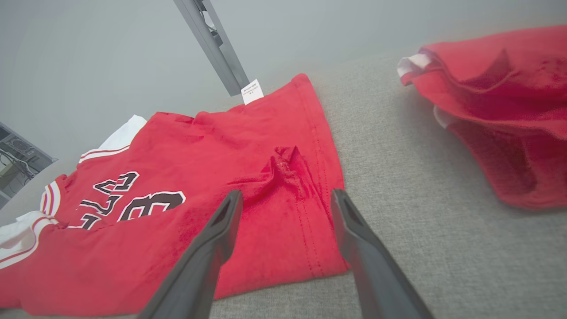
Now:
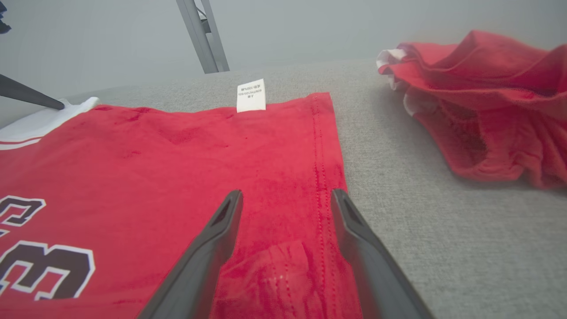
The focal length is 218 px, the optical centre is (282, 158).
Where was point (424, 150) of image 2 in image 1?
[463, 170]
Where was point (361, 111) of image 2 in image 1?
[387, 126]
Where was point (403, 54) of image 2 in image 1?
[426, 61]
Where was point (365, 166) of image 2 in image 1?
[397, 197]
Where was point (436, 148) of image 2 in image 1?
[476, 166]
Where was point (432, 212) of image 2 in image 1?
[477, 250]
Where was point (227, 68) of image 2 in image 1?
[244, 77]
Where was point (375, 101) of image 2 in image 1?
[402, 112]
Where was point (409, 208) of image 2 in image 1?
[449, 247]
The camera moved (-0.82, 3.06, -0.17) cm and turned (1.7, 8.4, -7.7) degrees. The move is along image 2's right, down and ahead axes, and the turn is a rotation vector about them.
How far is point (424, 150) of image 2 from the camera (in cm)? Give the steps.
In image 1: (463, 170)
Lens distortion: small
Corrected for the turn = (463, 170) rotated by (-1.7, -8.4, 7.7) degrees = (412, 195)
Shift in y = 195 - 150 = 45 px
Pixels from centre = 195 - 158 = 37 px
Depth = (focal length · move down - pixels from centre · move ahead) / shift = (218 · 3.06 - 37 · (-0.17)) / 45 = (667.08 - (-6.29)) / 45 = 673.37 / 45 = 15.0 cm
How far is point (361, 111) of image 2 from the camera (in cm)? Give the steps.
In image 1: (387, 126)
Lens distortion: small
Corrected for the turn = (387, 126) rotated by (-1.7, -8.4, 7.7) degrees = (352, 146)
Shift in y = 146 - 111 = 35 px
Pixels from centre = 146 - 158 = -12 px
Depth = (focal length · move down - pixels from centre · move ahead) / shift = (218 · 3.06 - (-12) · (-0.17)) / 35 = (667.08 - 2.04) / 35 = 665.04 / 35 = 19.0 cm
